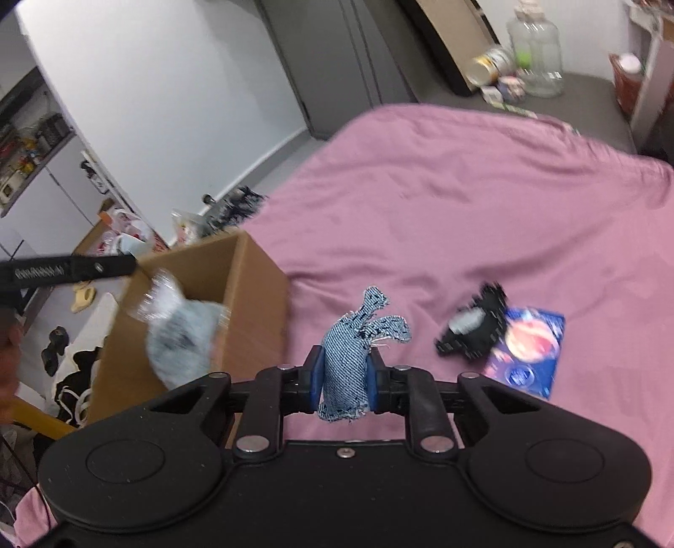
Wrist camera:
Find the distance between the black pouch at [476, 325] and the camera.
221 millimeters
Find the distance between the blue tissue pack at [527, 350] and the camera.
193 millimeters
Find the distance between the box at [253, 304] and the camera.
244 millimeters
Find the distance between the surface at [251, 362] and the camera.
223 millimeters
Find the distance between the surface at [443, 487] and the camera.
45 millimeters
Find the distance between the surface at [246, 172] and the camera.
1397 millimeters
